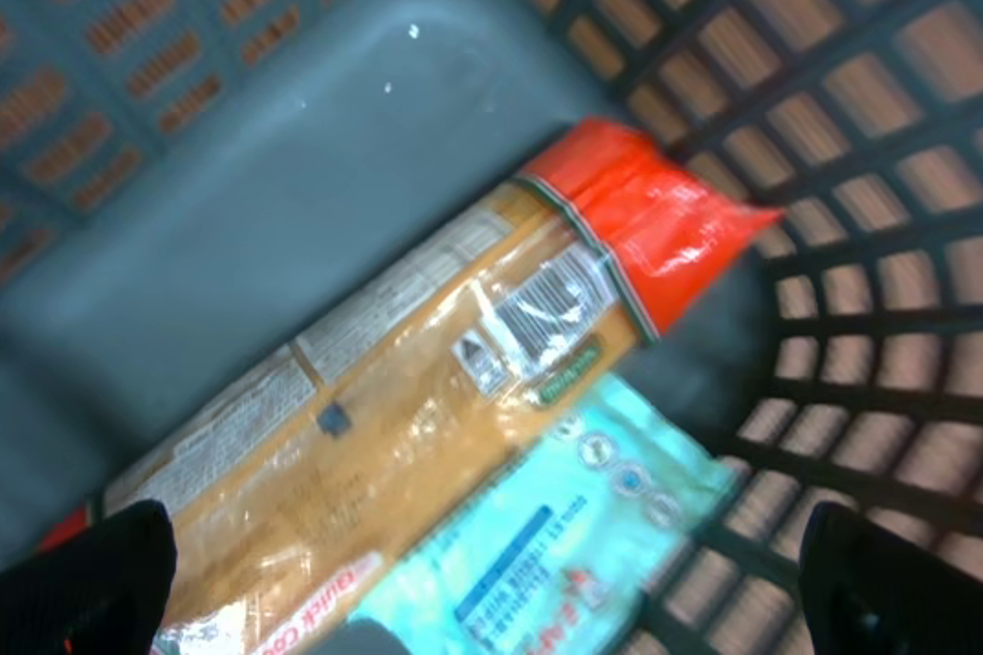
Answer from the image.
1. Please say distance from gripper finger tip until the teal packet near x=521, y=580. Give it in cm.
13.2 cm.
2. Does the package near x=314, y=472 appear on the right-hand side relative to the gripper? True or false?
False
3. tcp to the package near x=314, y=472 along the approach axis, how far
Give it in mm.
Around 80 mm forward.
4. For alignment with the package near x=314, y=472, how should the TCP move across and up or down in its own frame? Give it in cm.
The gripper should go 5.2 cm left and 5.4 cm down.
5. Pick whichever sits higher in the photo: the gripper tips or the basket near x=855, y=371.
The basket near x=855, y=371 is higher in the photo.
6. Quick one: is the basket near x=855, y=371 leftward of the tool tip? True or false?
False
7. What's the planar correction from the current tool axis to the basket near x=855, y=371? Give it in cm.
Aligning the claw with the basket near x=855, y=371 in gripper coordinates takes 13.8 cm right and 3.7 cm down.
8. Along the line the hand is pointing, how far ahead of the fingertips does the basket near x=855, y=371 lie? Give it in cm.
The basket near x=855, y=371 is 11.5 cm ahead.
